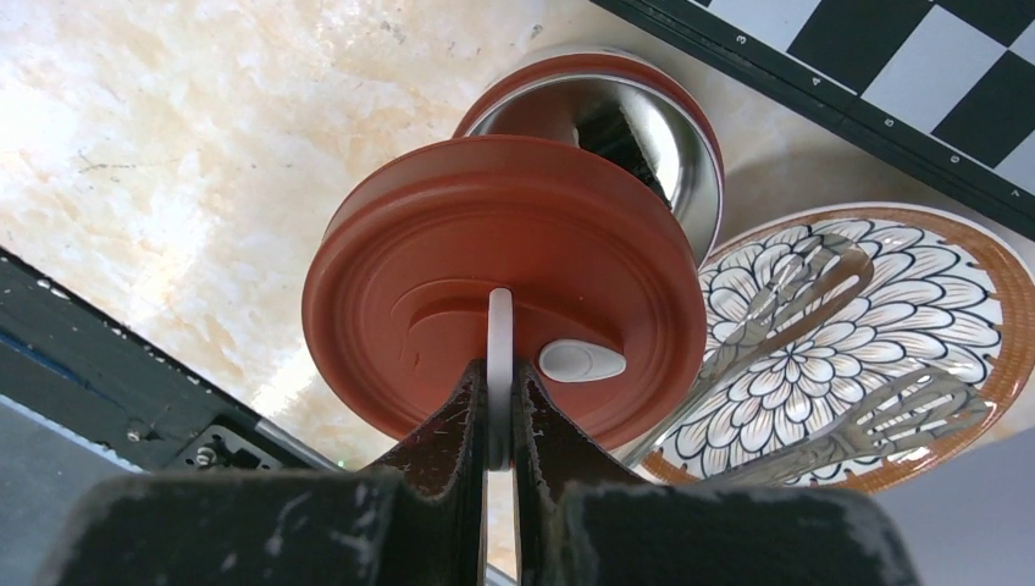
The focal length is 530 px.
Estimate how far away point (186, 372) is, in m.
0.35
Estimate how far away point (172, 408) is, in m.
0.36
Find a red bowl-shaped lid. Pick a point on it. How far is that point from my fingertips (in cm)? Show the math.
Where the fingertips would meet: pixel (503, 369), depth ~ 14.9 cm
Red bowl-shaped lid: pixel (490, 213), depth ~ 12.5 cm
Forward = object depth - fingertip depth = 12.5 - 14.9 = -2.4 cm
Right of the fingertips ~ -0.3 cm
Down from the fingertips ~ -4.0 cm
Straight-line distance = sqrt(forward**2 + right**2 + down**2) = sqrt((-2.4)**2 + (-0.3)**2 + (-4.0)**2) = 4.7 cm
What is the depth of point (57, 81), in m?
0.25
